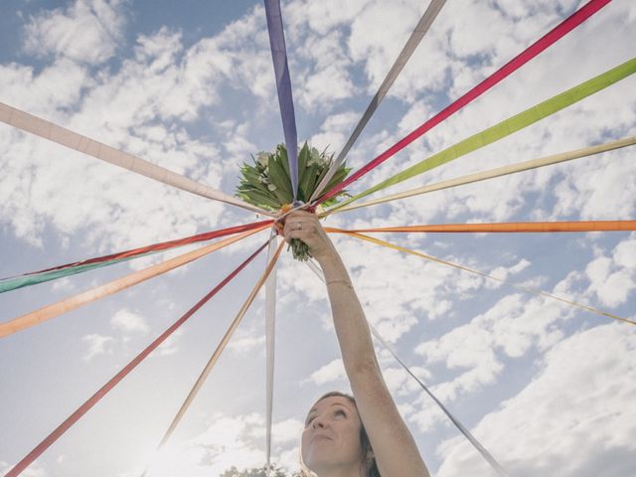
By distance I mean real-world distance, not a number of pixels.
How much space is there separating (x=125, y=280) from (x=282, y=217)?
1.07m

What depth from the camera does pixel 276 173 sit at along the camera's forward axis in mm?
3672

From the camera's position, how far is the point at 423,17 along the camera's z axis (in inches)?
81.4

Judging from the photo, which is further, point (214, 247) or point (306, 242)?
point (214, 247)

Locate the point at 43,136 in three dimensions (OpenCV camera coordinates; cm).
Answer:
(-119, -44, 211)

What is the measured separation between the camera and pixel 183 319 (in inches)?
139

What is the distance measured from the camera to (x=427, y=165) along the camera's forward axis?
3.18m

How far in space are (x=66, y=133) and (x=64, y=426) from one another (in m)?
1.62

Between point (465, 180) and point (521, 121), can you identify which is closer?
point (521, 121)

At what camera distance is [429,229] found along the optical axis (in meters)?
3.77

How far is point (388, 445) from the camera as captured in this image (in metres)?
1.82

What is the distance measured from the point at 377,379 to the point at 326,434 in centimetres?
82

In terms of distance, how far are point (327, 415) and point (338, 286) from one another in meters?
0.90

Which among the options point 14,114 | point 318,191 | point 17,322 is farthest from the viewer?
point 318,191

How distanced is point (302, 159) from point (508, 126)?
1.51 metres

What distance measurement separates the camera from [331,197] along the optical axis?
391 centimetres

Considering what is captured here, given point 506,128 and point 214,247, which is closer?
point 506,128

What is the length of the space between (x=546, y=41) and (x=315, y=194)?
1.75 m

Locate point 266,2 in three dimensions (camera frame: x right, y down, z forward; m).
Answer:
(-0.22, -1.00, 2.08)

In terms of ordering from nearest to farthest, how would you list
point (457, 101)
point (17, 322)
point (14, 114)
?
1. point (14, 114)
2. point (17, 322)
3. point (457, 101)

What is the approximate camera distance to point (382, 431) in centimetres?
184

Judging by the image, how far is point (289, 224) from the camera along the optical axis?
108 inches

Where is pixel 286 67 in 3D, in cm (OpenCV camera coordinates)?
(-15, -84, 238)
